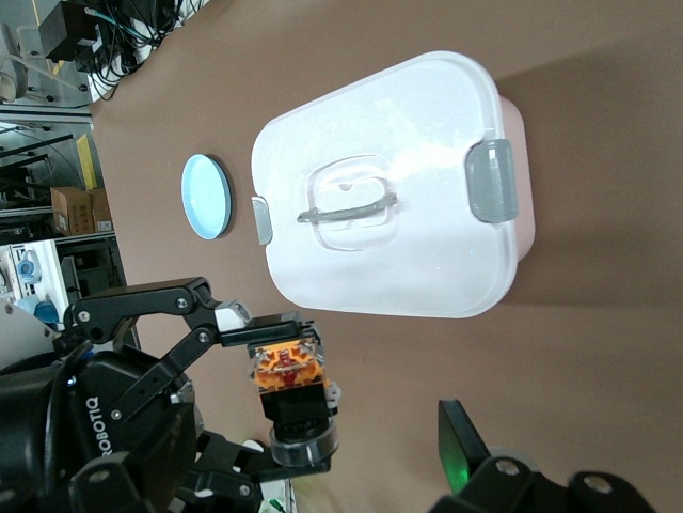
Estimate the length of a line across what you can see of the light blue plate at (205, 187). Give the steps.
Actual span ≈ 18.5 cm
Edges: (206, 156), (206, 238)
Span in pixels = 238 - 156 = 82 px
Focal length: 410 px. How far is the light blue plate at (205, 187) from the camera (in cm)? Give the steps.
Depth = focal length * actual span / span in pixels = 410 * 18.5 / 82 = 92.5 cm
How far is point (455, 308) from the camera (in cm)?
37.8
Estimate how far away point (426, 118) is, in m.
0.362
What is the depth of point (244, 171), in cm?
81.5
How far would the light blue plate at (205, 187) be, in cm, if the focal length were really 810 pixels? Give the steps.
Depth = focal length * actual span / span in pixels = 810 * 18.5 / 82 = 182.7 cm
